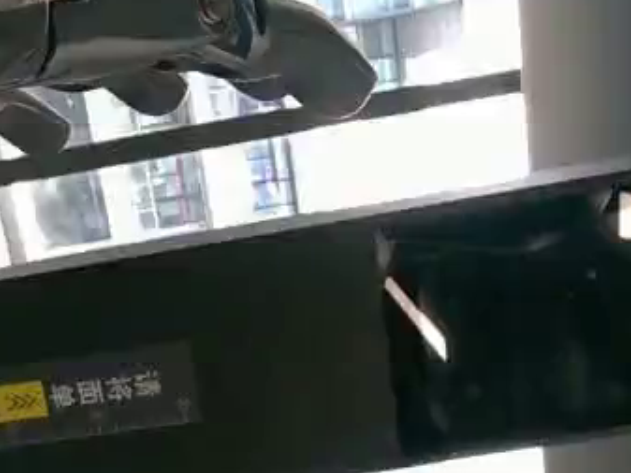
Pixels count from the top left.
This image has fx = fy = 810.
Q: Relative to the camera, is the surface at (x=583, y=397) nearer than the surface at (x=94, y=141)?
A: yes
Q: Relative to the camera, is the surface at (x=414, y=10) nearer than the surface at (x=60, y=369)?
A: no
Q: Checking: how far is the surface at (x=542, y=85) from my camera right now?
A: 7.5 feet
